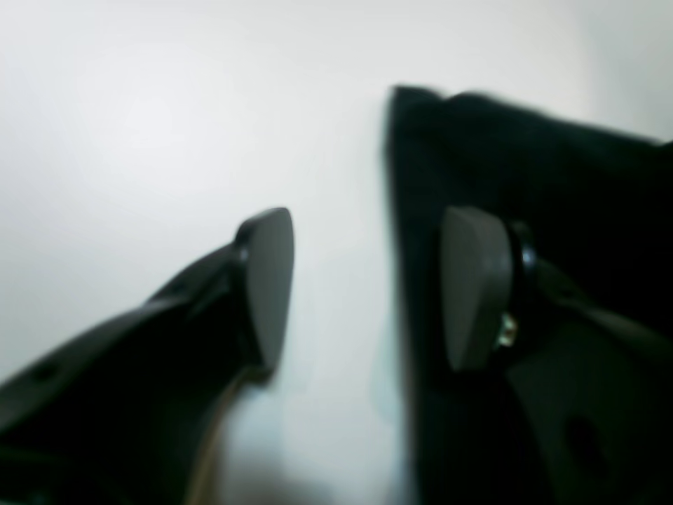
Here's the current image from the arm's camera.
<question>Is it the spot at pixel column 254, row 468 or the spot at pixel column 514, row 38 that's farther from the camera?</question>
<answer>The spot at pixel column 514, row 38</answer>
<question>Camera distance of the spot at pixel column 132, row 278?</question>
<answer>4.3 in</answer>
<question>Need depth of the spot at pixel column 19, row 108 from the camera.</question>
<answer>4.2 in</answer>
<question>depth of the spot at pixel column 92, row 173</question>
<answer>4.3 in</answer>
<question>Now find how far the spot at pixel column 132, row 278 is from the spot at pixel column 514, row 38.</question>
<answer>6.6 in</answer>
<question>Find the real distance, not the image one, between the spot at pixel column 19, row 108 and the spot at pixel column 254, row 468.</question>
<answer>4.6 in</answer>
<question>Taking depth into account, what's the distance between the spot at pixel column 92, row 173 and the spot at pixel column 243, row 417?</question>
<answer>3.1 in</answer>
